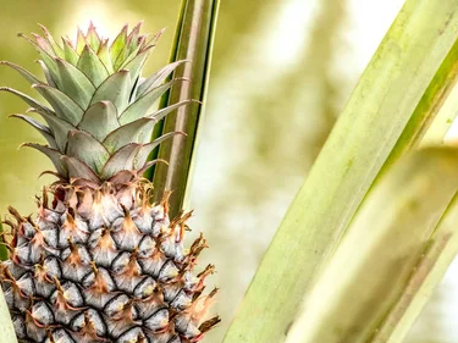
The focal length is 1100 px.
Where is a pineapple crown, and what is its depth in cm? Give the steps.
Position in the image: (98, 104)
Opposite edges: (88, 28), (112, 182)
Span in pixels = sqrt((112 - 88)**2 + (182 - 28)**2) = 156 px
Actual span ~ 9.9 cm
Depth = focal length * actual span / span in pixels = 1100 * 9.9 / 156 = 69.8 cm
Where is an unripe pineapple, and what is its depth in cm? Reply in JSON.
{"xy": [101, 242], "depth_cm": 66.2}
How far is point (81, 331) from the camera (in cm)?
65.4
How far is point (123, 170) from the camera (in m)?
0.684
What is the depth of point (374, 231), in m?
0.442
